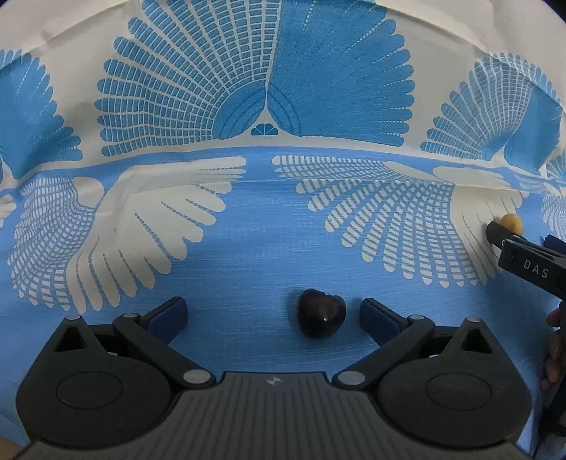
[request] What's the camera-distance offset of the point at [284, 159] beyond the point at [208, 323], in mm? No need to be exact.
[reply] Approximately 64 millimetres
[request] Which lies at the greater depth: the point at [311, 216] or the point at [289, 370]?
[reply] The point at [311, 216]
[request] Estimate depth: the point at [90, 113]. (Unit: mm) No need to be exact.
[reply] Approximately 158 millimetres
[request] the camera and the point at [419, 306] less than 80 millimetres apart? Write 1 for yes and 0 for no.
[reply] 0
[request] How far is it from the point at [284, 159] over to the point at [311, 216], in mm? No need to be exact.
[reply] Approximately 56 millimetres
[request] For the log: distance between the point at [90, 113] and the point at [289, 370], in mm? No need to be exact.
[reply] Approximately 237 millimetres
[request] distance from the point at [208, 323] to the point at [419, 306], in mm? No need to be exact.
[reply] Approximately 132 millimetres
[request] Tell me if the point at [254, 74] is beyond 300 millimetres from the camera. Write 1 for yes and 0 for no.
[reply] 0
